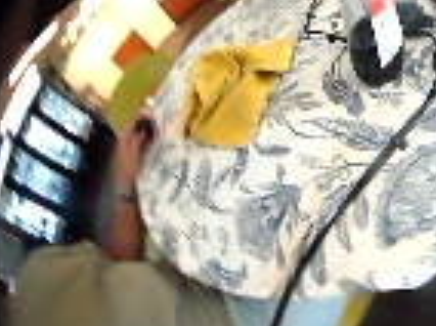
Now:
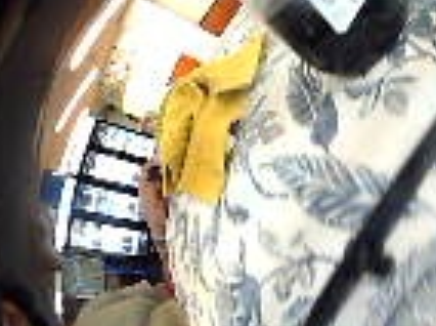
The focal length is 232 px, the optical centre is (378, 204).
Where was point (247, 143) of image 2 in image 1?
[280, 108]
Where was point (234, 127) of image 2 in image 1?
[268, 97]
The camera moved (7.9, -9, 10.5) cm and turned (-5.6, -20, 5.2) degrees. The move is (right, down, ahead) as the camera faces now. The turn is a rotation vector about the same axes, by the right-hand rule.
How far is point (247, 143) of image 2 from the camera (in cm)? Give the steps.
Match in image 1: (280, 108)
Lens distortion: too large to triangulate
Depth ≈ 18.5 cm
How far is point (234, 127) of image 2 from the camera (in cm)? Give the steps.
Match in image 1: (268, 97)
Lens distortion: too large to triangulate
Depth ≈ 20.2 cm
